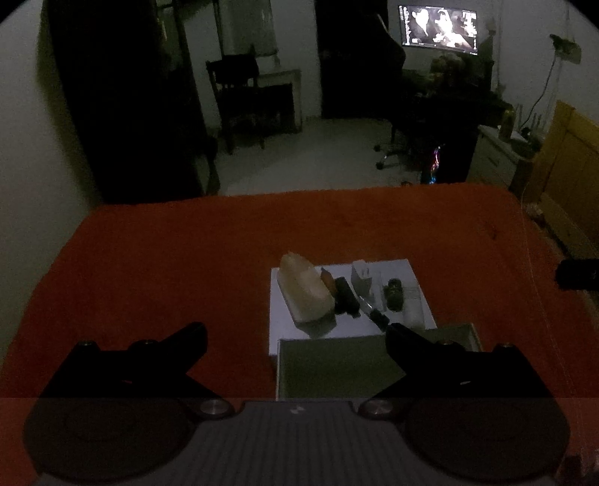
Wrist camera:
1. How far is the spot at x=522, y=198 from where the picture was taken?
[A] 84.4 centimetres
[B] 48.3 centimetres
A
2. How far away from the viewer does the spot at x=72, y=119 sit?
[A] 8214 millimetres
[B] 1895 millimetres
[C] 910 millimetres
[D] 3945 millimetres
C
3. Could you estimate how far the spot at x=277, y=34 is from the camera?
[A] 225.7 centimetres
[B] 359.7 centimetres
A
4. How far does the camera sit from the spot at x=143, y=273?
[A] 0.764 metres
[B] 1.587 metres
A
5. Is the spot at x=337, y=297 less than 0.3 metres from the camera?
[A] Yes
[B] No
B
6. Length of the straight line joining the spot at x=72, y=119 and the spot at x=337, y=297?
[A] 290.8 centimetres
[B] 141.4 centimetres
B
